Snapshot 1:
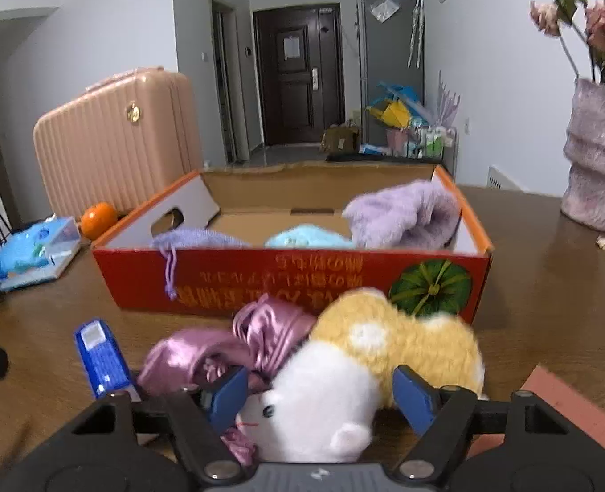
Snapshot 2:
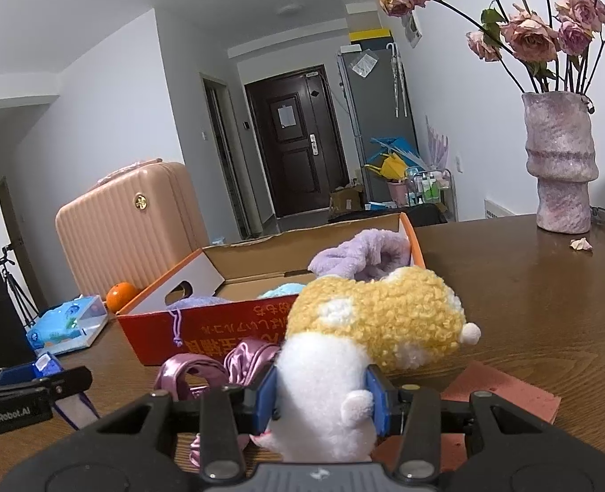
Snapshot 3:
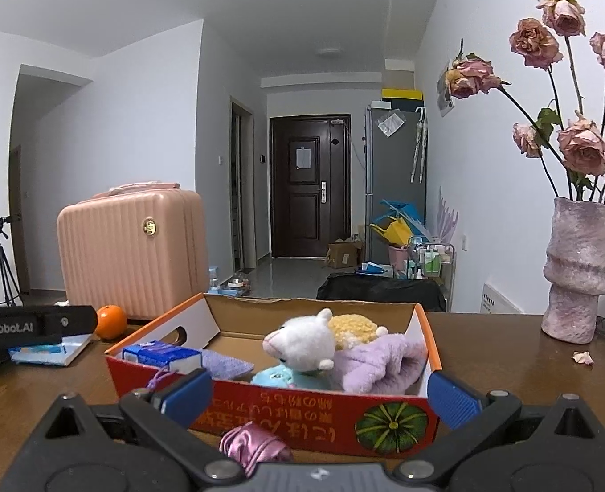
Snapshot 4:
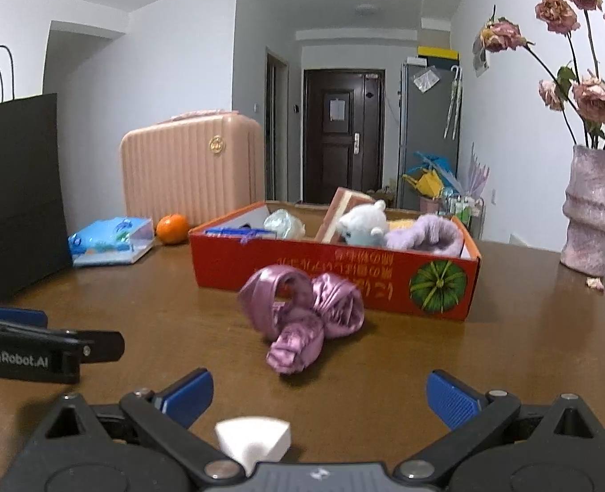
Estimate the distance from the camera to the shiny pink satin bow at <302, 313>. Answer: Around 26.4cm.
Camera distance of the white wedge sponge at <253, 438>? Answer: Maybe 15.3cm.
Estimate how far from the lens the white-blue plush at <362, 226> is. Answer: Maybe 37.3cm.
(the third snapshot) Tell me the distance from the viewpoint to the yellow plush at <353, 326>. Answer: Maybe 32.6cm.
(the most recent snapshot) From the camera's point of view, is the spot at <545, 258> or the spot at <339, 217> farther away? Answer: Looks like the spot at <545, 258>.
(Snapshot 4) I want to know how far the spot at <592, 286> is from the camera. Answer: It's roughly 39.0cm from the lens.
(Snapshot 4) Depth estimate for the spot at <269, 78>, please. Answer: 359.7cm, roughly.
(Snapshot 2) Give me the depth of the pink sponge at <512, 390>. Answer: Depth: 15.4cm.
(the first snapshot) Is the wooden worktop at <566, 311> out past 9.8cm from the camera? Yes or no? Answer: Yes
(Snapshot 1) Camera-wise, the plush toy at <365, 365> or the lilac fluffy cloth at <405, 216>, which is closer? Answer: The nearer one is the plush toy.
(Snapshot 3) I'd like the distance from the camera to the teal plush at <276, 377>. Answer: It's about 30.8cm away.
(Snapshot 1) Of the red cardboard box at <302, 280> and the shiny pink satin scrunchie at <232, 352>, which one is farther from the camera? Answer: The red cardboard box is deeper.
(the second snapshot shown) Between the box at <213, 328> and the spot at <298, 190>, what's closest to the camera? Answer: The box at <213, 328>, it seems.
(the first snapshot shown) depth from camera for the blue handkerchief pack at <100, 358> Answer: It's 15.9cm away.
